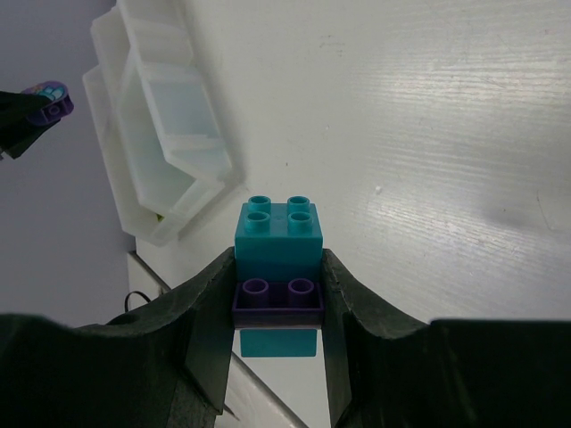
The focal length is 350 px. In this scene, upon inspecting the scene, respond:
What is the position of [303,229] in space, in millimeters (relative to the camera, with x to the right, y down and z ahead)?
(4, 6, 127)

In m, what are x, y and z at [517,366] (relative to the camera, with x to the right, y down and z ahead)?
(0.020, 0.014, 0.031)

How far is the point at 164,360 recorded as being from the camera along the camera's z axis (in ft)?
0.202

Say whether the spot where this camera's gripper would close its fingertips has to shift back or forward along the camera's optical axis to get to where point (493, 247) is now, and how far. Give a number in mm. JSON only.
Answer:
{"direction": "forward", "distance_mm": 59}

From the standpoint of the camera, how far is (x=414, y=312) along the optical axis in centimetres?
25.7

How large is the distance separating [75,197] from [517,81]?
77.2 centimetres

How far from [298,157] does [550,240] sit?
8.06 inches

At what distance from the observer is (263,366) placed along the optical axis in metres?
0.434

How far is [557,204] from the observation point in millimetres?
181

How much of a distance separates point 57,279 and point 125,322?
80.9 cm

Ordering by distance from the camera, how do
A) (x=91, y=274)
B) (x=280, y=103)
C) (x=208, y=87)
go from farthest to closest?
(x=91, y=274) → (x=208, y=87) → (x=280, y=103)

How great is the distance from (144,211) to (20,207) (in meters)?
0.294

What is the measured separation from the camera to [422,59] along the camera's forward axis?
0.731ft

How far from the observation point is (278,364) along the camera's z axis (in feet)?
1.331

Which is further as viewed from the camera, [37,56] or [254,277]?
[37,56]

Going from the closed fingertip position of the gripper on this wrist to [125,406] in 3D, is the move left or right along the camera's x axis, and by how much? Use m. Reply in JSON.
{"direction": "left", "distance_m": 0.021}

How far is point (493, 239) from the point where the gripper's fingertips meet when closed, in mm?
138

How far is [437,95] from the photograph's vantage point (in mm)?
219

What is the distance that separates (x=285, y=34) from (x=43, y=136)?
571 millimetres

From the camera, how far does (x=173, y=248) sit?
23.62 inches

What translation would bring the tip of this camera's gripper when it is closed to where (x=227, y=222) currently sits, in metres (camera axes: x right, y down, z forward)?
(-0.078, -0.005, 0.296)

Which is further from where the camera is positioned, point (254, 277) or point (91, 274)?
point (91, 274)

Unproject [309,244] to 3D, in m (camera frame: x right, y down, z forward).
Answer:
(0.006, 0.012, 0.124)

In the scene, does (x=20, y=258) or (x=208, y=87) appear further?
(x=20, y=258)

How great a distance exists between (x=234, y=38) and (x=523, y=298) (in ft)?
1.158

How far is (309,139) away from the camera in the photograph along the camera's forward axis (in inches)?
12.30

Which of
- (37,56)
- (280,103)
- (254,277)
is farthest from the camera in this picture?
(37,56)
